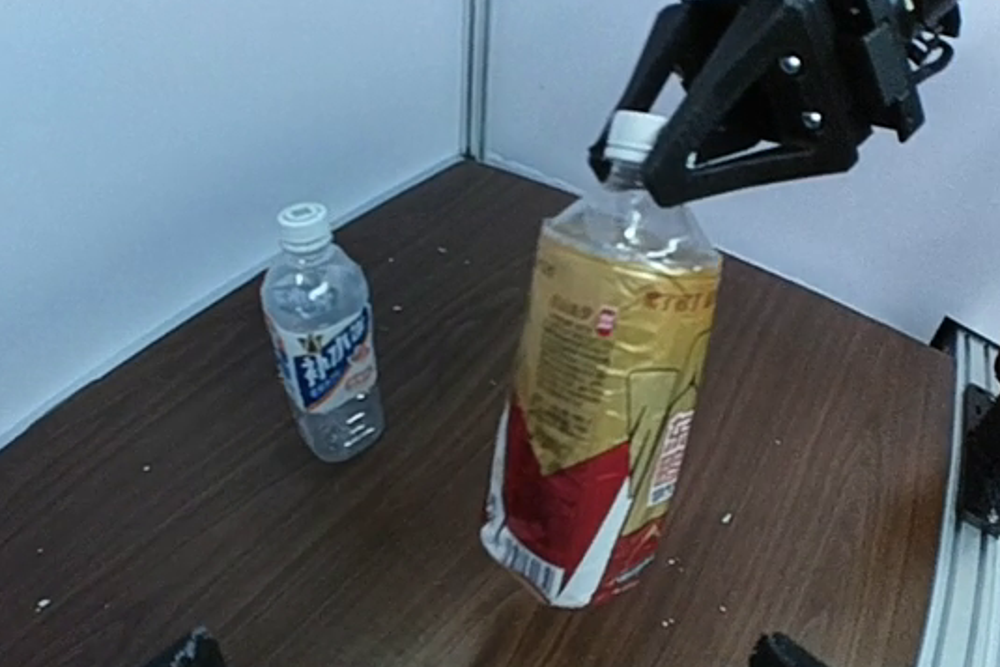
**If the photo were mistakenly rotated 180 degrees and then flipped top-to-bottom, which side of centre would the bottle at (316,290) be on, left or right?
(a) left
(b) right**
(b) right

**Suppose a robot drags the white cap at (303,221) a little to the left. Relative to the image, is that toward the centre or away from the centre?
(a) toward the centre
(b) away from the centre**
(b) away from the centre

